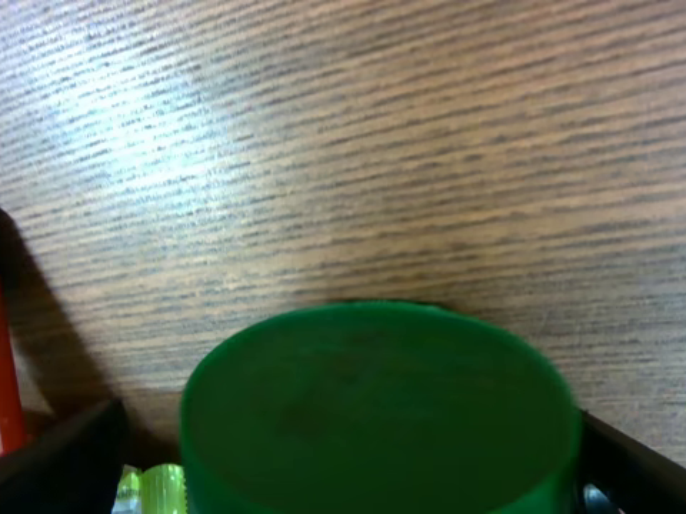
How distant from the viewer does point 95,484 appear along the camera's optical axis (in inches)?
3.25

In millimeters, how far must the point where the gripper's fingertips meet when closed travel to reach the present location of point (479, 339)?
35

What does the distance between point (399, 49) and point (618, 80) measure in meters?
0.043

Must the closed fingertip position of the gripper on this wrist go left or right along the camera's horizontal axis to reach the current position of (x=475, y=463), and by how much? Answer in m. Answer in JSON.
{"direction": "right", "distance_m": 0.022}

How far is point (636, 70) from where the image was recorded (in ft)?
0.289

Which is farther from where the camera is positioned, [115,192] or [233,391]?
[115,192]

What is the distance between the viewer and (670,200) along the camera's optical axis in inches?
3.69

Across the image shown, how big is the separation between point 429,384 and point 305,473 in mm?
29

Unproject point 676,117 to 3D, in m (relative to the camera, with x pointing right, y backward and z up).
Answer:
(0.064, -0.089, 0.027)

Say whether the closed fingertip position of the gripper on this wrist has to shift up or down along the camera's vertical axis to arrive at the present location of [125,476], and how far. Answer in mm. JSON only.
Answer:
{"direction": "down", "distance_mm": 25}

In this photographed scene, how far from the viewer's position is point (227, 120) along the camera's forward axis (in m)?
0.108

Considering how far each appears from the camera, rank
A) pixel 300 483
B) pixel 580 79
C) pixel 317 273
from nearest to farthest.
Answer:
pixel 300 483
pixel 580 79
pixel 317 273

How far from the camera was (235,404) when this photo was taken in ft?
0.270

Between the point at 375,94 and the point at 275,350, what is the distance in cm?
5.8

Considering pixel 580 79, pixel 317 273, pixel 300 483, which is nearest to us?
pixel 300 483

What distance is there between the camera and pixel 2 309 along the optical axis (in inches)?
5.00

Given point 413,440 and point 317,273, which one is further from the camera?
point 317,273

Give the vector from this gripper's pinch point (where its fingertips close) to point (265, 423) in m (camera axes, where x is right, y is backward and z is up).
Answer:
(-0.012, 0.016, 0.006)

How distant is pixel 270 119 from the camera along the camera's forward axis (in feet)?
0.346

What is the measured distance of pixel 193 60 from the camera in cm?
10.5

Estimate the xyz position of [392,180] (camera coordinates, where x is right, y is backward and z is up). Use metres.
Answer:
(0.011, -0.104, 0.017)

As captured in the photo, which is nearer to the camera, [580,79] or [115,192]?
[580,79]

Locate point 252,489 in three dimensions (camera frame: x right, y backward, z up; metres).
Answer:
(-0.013, -0.068, -0.034)

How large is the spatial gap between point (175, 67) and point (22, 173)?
0.182ft

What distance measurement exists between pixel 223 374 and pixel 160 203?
0.052m

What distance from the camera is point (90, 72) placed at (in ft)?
0.365

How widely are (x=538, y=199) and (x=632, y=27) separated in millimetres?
35
